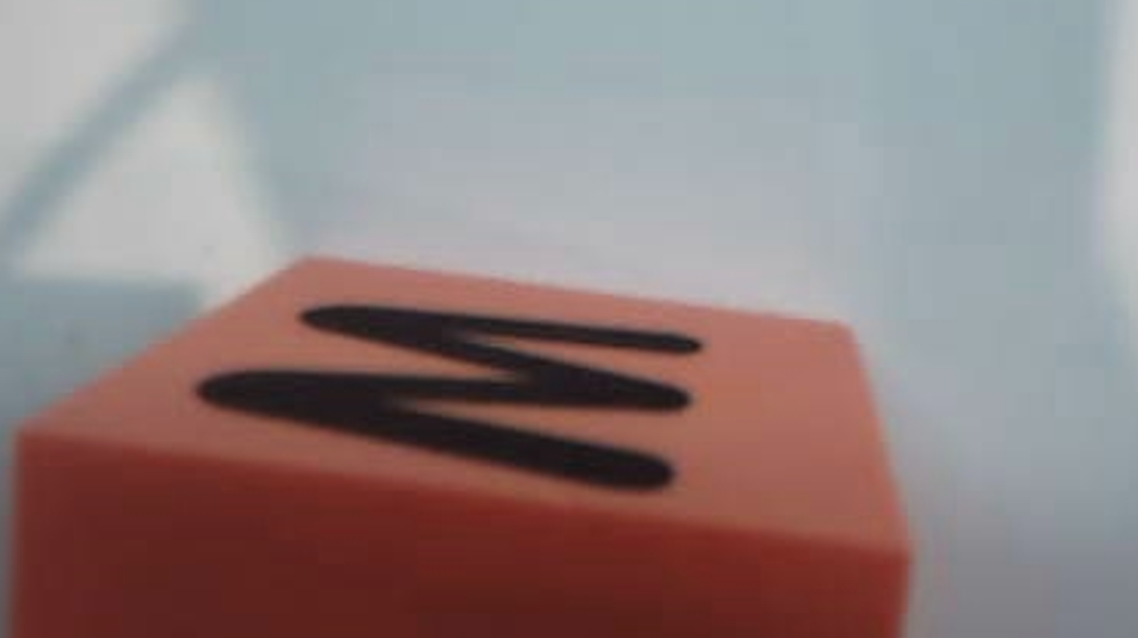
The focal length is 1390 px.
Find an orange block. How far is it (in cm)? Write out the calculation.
Pixel: (461, 605)
Edge pixels: (16, 608), (900, 608)
Size in pixels = 900 - 16 = 884 px
Physical size: about 5.3 cm
Depth = focal length * physical size / size in pixels = 1390 * 5.3 / 884 = 8.3 cm
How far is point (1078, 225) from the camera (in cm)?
12.9
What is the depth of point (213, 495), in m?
0.082
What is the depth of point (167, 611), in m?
0.084
